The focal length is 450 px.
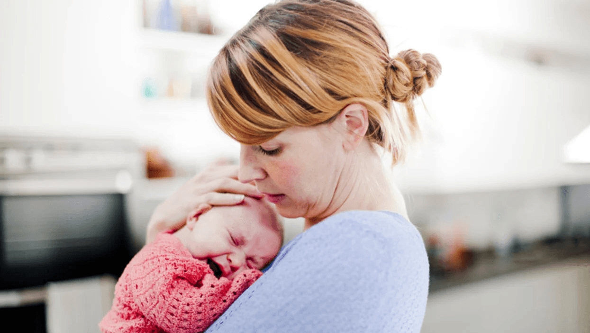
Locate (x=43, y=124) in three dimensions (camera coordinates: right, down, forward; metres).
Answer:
(-1.38, -0.23, 2.46)

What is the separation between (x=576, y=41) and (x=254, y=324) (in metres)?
4.63

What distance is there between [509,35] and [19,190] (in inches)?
146

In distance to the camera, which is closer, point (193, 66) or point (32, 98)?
point (32, 98)

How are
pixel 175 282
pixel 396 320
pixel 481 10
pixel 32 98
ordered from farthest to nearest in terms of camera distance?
pixel 481 10
pixel 32 98
pixel 175 282
pixel 396 320

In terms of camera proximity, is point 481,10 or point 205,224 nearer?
point 205,224

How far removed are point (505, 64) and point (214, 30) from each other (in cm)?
245

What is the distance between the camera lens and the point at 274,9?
0.79m

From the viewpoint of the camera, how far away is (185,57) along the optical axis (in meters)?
2.87

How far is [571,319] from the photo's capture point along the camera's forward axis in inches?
129

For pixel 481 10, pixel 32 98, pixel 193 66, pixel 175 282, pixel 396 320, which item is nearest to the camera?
pixel 396 320

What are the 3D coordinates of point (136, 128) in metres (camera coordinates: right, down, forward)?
(-0.94, -0.22, 2.66)

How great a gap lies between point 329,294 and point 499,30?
375 centimetres

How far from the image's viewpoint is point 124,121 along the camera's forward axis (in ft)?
8.59

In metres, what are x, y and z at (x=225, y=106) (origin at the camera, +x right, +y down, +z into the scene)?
(-0.12, -0.10, 0.75)

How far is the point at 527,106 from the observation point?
12.7 feet

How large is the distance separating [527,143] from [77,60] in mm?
3499

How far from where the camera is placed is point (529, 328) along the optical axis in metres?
3.08

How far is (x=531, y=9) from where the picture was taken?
382 cm

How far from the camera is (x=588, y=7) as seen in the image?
4059 mm

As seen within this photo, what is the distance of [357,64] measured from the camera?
2.46 feet

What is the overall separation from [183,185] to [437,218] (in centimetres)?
259

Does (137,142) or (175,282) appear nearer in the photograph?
(175,282)
